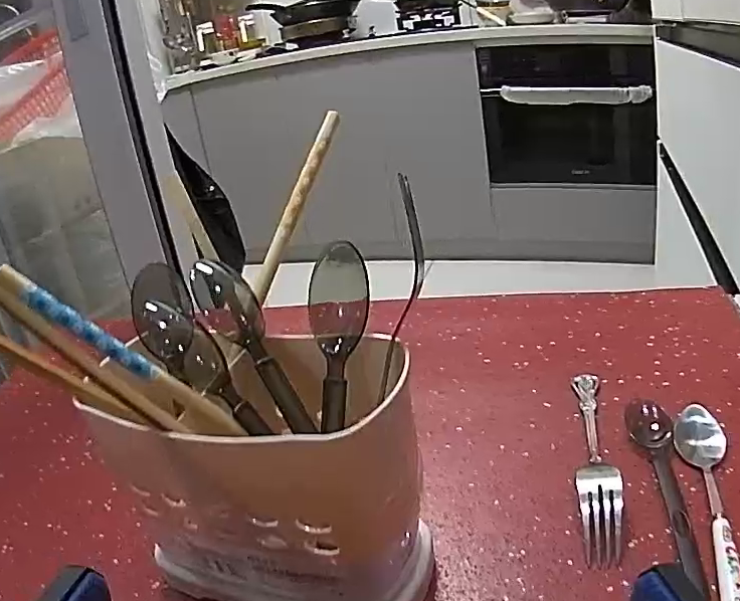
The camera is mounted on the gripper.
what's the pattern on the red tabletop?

small pale speckles

Depth of point (x=606, y=283) from the viewer?

5.9 ft

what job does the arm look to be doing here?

It looks like it's sorting cutlery into or out of a utensil holder.

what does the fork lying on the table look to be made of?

It looks like it's made of metal.

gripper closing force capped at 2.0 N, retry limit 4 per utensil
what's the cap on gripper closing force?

2.0 N

Determine whether point (x=121, y=137) or the beige utensil holder at (x=306, y=505) is closer to the camera.

the beige utensil holder at (x=306, y=505)

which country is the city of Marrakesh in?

Morocco

Distance of point (x=697, y=194) from camera < 4 ft? Write 1 for yes and 0 for no.

1

